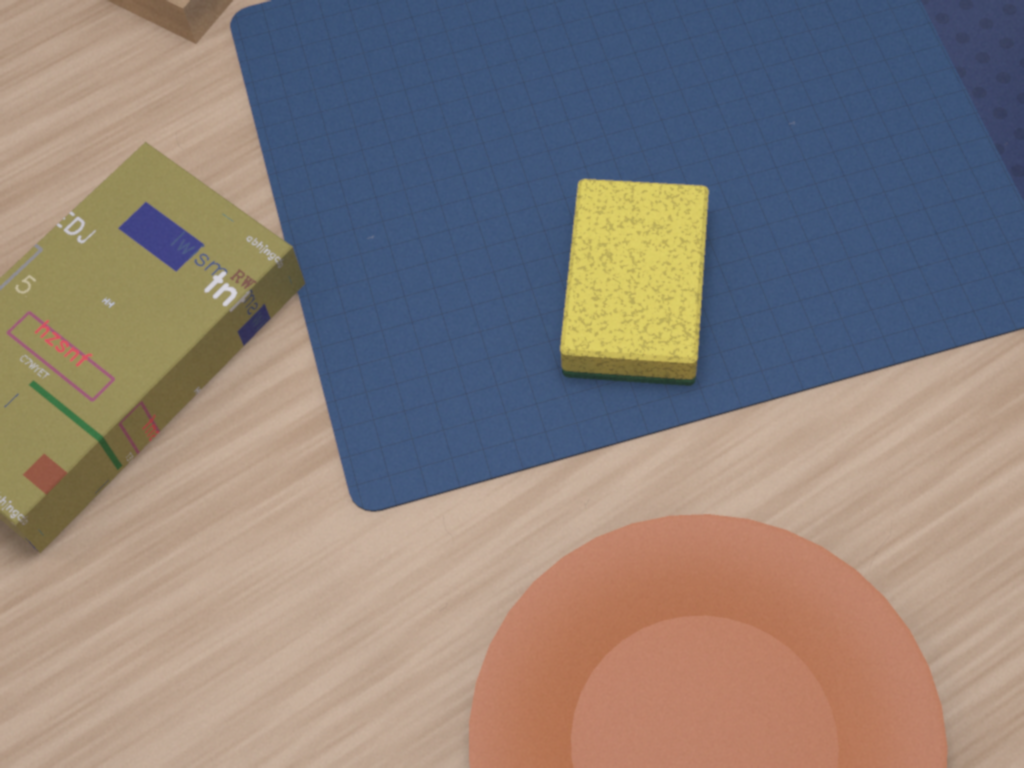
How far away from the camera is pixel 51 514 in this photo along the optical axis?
73.9cm

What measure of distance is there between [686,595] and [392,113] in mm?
301

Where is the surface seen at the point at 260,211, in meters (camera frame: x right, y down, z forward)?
(-0.127, -0.087, 0.831)

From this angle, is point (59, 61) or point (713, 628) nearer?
point (713, 628)

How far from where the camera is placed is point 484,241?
81.2 cm

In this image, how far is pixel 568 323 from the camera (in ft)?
2.489

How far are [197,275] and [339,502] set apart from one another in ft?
0.415

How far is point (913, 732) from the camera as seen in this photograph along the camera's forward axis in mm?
678

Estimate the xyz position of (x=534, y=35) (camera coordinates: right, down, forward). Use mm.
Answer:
(12, -184, 868)

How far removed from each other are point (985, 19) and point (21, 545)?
61.74 inches

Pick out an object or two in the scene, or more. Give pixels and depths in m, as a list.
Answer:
- sponge (635,282): 0.766 m

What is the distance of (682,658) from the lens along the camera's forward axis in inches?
27.90

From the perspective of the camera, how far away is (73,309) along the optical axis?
767mm

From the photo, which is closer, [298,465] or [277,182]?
[298,465]

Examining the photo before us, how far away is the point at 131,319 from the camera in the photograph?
0.763 metres

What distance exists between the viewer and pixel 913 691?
684 millimetres

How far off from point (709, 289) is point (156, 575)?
0.958 feet
